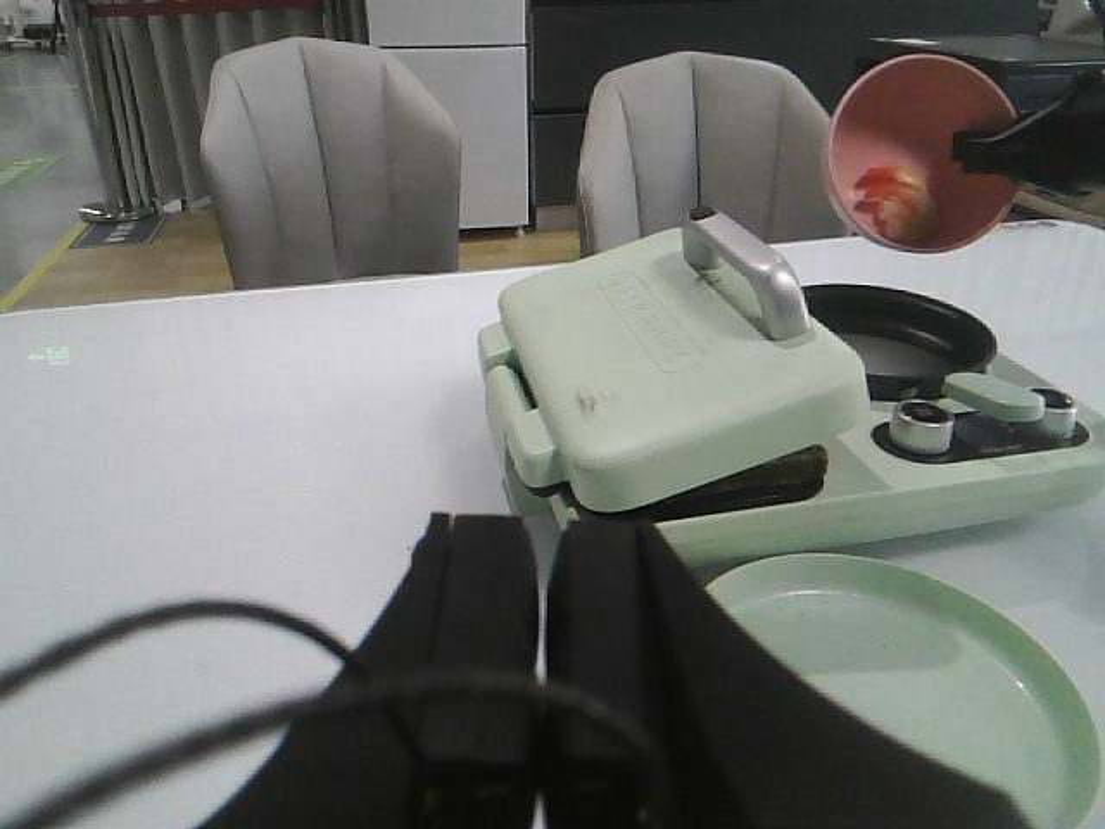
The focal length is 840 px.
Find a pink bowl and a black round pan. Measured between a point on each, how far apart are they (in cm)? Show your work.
Pink bowl: at (900, 116), depth ~ 54.9 cm
Black round pan: at (910, 337), depth ~ 64.7 cm
Offset in the image plane ~ 14.6 cm
Depth offset = 64.7 - 54.9 = 9.8 cm
Distance = sqrt(offset in the image plane**2 + depth offset**2) = sqrt(14.6**2 + 9.8**2) = 17.6 cm
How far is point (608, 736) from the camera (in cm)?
7.0
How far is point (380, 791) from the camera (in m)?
0.060
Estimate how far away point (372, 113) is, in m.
1.678
